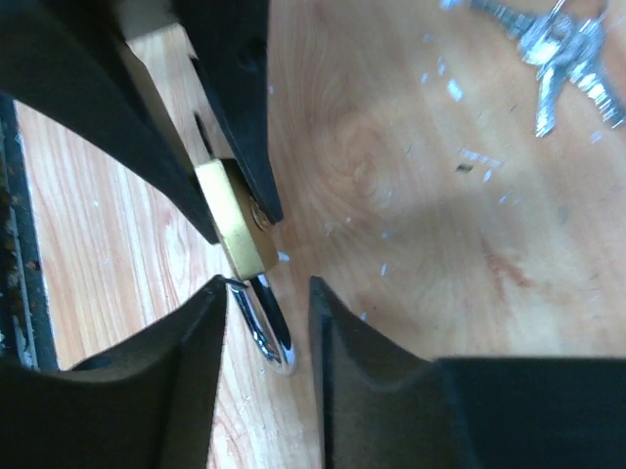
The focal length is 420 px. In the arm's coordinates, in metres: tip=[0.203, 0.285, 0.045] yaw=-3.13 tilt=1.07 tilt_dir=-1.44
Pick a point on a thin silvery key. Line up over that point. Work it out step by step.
Thin silvery key: pixel (561, 39)
Going straight down, the gripper lands at: (269, 287)
Offset right in the picture ≈ 0.112 m
Offset up in the picture ≈ 0.096 m
Picture right, in the arm's axes = (cos(yaw), sin(yaw)) = (cos(-3.13), sin(-3.13)) = (-1.000, -0.012)
Picture up, in the arm's axes = (-sin(yaw), cos(yaw)) = (0.012, -1.000)
Move = offset right × picture right + offset up × picture up = 0.112 × (-1.000, -0.012) + 0.096 × (0.012, -1.000) = (-0.111, -0.097) m
Target = tip + move = (0.203, 0.285) + (-0.111, -0.097) = (0.092, 0.188) m
Distance to move = √((-0.111)² + (-0.097)²) = 0.147 m
Lined up before the move (within 0.02 m)? 0.147 ≥ 0.02, so no
